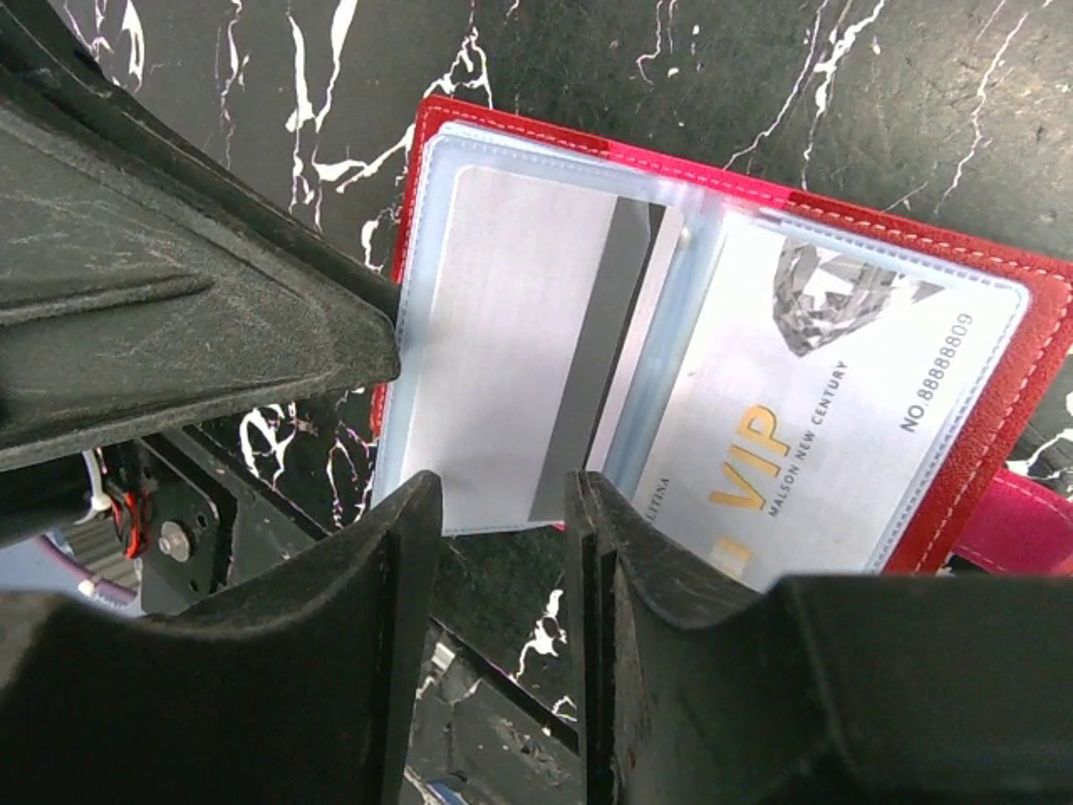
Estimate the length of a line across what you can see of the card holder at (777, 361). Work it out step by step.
Physical span ~ 12.0 cm
Edges: (401, 303), (995, 459)
Apparent span = sqrt((995 - 401)**2 + (459 - 303)**2) = 614 px
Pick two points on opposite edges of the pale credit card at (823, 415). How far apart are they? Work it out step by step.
Physical span ~ 5.6 cm
Edges: (681, 368), (945, 456)
Apparent span = sqrt((945 - 681)**2 + (456 - 368)**2) = 278 px
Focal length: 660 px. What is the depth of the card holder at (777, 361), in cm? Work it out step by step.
Depth = focal length * physical span / apparent span = 660 * 12.0 / 614 = 12.9 cm
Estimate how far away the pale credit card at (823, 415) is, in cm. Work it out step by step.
Depth = focal length * physical span / apparent span = 660 * 5.6 / 278 = 13.3 cm
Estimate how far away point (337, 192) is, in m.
0.21
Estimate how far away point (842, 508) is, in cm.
14.1
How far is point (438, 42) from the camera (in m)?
0.17
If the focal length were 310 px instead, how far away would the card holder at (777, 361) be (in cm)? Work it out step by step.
Depth = focal length * physical span / apparent span = 310 * 12.0 / 614 = 6.1 cm
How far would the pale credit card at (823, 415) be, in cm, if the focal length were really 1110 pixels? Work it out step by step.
Depth = focal length * physical span / apparent span = 1110 * 5.6 / 278 = 22.4 cm
